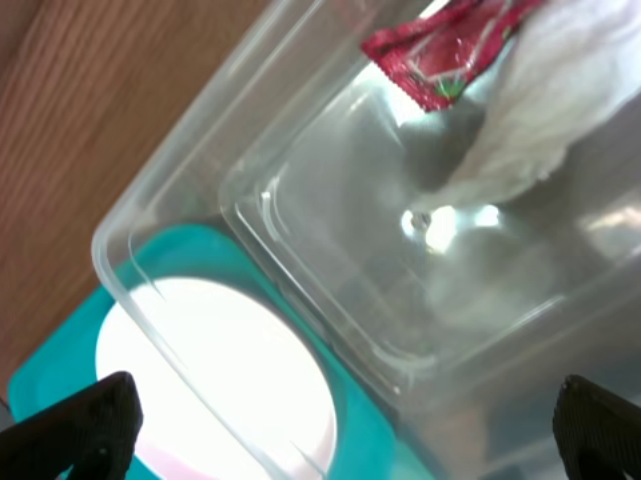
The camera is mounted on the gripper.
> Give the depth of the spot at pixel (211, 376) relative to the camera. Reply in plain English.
12.0 in, roughly.
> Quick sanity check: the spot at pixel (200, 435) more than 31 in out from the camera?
No
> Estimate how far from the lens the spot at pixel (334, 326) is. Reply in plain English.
Roughly 11.1 in.
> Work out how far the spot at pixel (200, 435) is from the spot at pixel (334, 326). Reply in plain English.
The distance is about 5.4 in.
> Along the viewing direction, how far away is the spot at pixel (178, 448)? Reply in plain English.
I'd say 13.3 in.
